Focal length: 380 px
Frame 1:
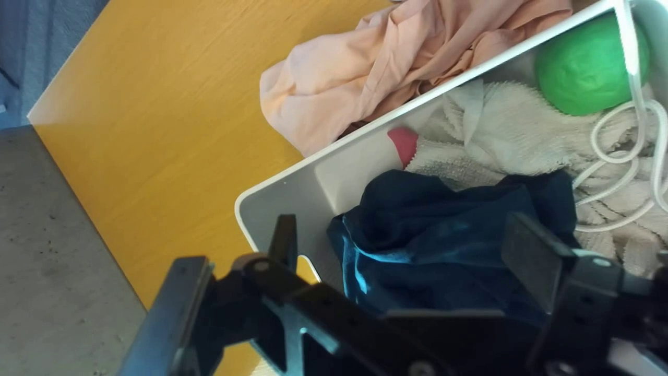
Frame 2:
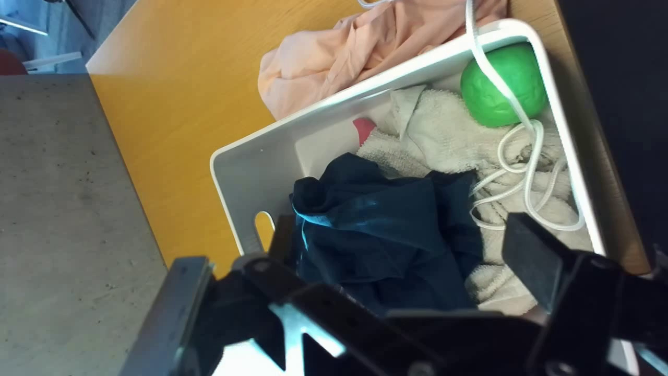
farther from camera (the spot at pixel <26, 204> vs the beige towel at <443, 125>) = spot at pixel <26, 204>
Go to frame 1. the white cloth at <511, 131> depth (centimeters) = 36
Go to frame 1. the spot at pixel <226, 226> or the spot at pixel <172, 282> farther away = spot at pixel <226, 226>
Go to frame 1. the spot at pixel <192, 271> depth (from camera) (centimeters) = 11
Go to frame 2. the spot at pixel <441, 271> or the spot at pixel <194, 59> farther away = spot at pixel <194, 59>
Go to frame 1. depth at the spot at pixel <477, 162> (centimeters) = 38
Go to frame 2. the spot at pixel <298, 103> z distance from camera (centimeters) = 50
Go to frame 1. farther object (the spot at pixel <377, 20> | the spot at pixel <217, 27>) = spot at pixel <217, 27>
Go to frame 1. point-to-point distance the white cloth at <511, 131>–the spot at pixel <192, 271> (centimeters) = 33
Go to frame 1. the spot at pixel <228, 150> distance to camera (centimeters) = 56
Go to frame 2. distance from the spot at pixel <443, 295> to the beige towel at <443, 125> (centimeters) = 18
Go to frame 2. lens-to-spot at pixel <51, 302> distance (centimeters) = 76
